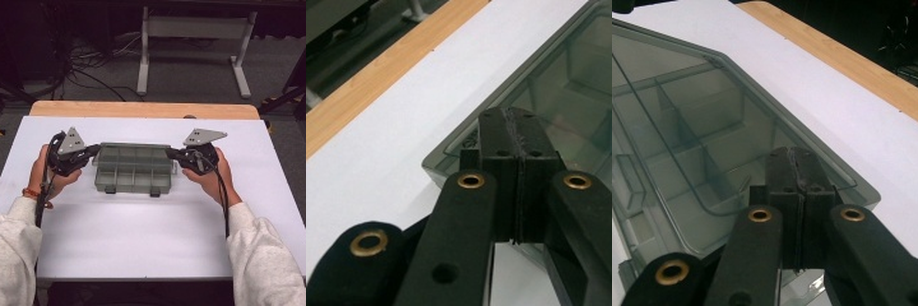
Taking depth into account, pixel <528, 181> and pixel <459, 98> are twenty-one centimetres apart.
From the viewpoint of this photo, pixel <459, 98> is twenty-nine centimetres away.
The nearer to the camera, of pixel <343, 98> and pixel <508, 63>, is pixel <508, 63>.
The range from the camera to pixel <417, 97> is thirty-one centimetres.
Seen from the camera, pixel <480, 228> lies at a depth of six centimetres.
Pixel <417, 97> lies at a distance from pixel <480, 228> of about twenty-six centimetres.
